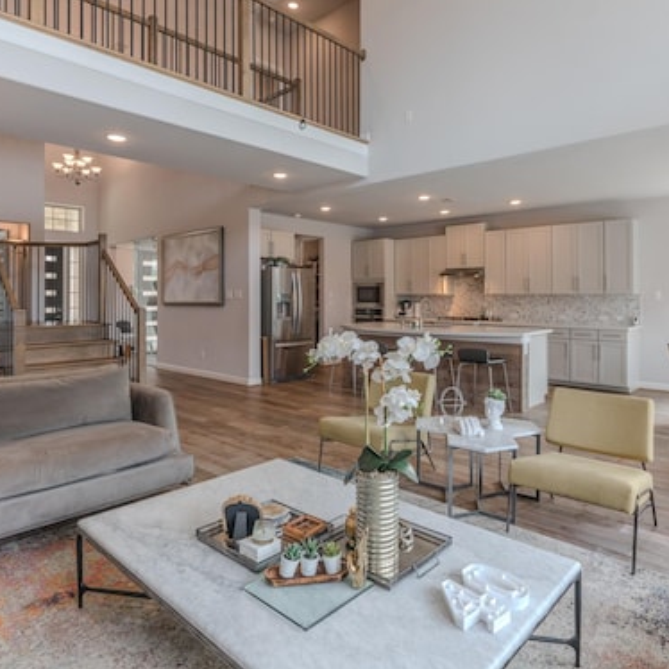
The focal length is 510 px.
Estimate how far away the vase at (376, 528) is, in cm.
162.9
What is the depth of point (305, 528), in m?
1.905
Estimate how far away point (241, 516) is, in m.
1.862
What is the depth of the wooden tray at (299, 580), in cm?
159.8
